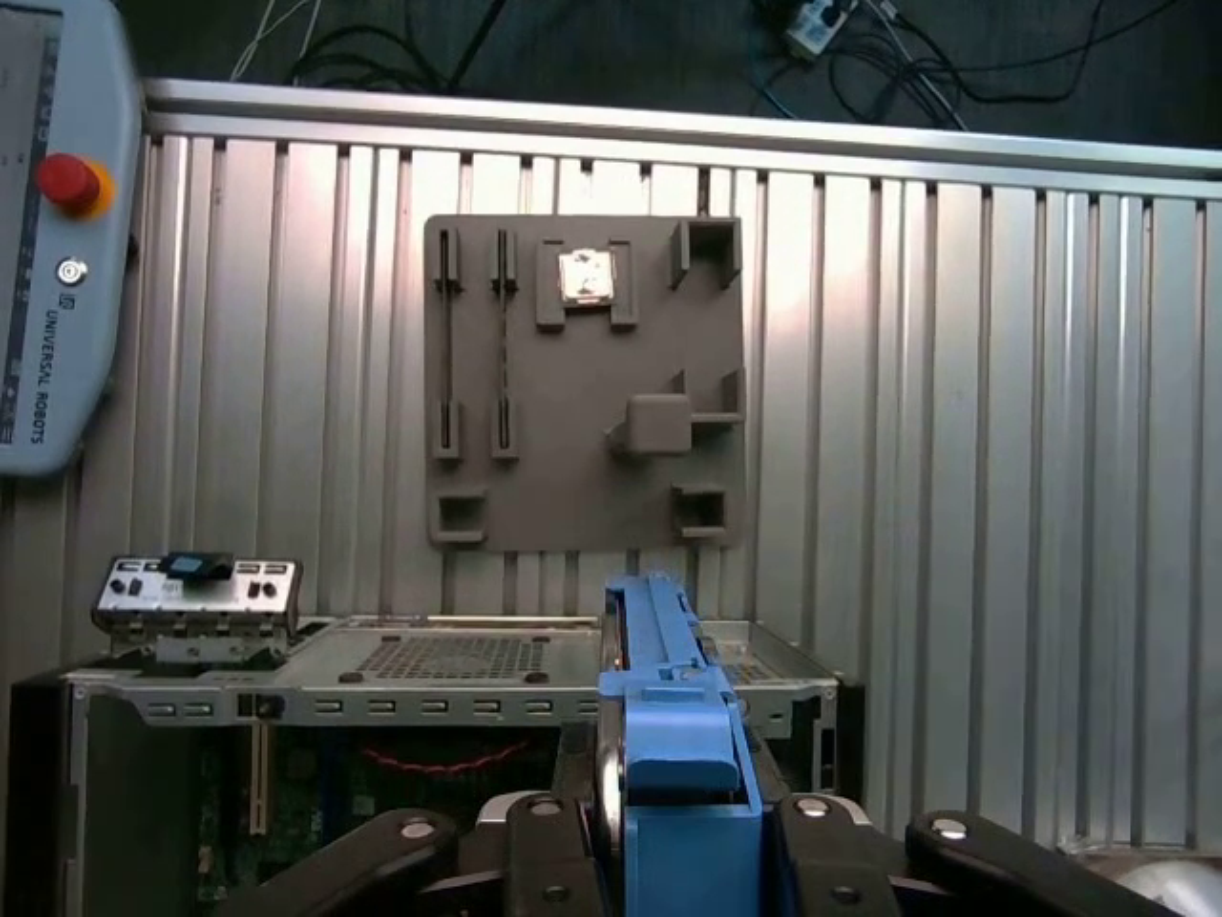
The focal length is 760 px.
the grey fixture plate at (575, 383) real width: 20 centimetres
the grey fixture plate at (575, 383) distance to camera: 49 centimetres
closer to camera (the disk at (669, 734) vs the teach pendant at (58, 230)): the disk
